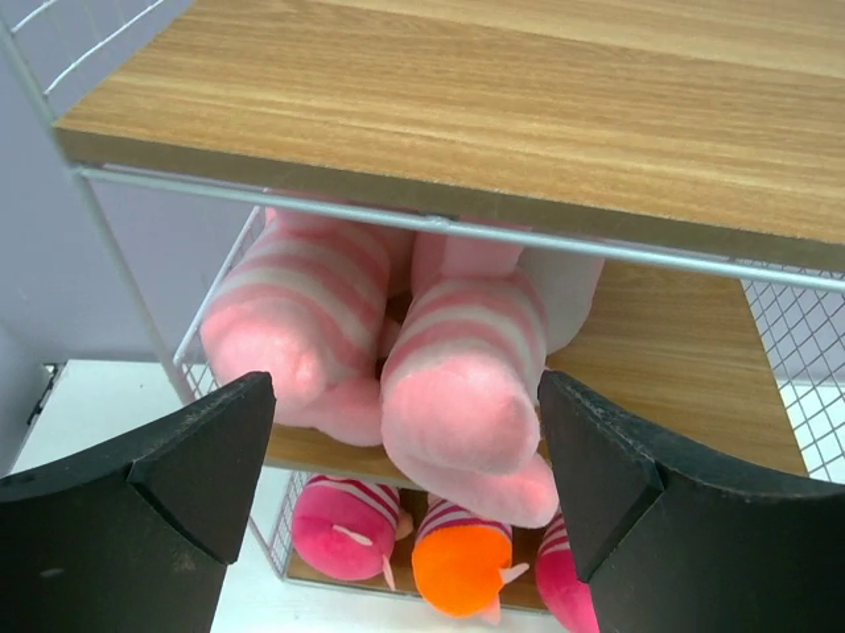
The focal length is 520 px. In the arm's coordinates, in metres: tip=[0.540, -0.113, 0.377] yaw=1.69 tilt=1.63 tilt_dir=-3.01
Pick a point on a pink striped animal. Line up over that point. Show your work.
Pink striped animal: pixel (295, 313)
Spot straight below the gripper: (399, 454)
Offset right in the image ~ -0.040 m
Offset up in the image ~ 0.039 m
Image right, in the arm's axes = (cos(yaw), sin(yaw)) = (cos(1.69), sin(1.69)) = (-0.119, 0.993)
Image up, in the arm's axes = (-sin(yaw), cos(yaw)) = (-0.993, -0.119)
Move = offset right * image right + offset up * image up = -0.040 * (-0.119, 0.993) + 0.039 * (-0.993, -0.119) = (-0.034, -0.044) m
New position = tip + move = (0.540, -0.113) + (-0.034, -0.044) = (0.506, -0.157) m
Length of the move = sqrt((-0.034)**2 + (-0.044)**2) = 0.056 m
Lined up before the move (within 0.02 m)? 0.056 >= 0.02, so no
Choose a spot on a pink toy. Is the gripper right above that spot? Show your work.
Pink toy: pixel (347, 524)
Spot straight below the gripper: (399, 454)
Offset right in the image ~ -0.029 m
Offset up in the image ~ 0.050 m (measured in the arm's xy plane; from this camera angle, the point appears below the landing spot)
Image right, in the arm's axes = (cos(yaw), sin(yaw)) = (cos(1.69), sin(1.69)) = (-0.119, 0.993)
Image up, in the arm's axes = (-sin(yaw), cos(yaw)) = (-0.993, -0.119)
Move = offset right * image right + offset up * image up = -0.029 * (-0.119, 0.993) + 0.050 * (-0.993, -0.119) = (-0.046, -0.035) m
New position = tip + move = (0.540, -0.113) + (-0.046, -0.035) = (0.494, -0.148) m
Length of the move = sqrt((-0.046)**2 + (-0.035)**2) = 0.058 m
Lined up (within 0.02 m)? 0.058 >= 0.02, so no
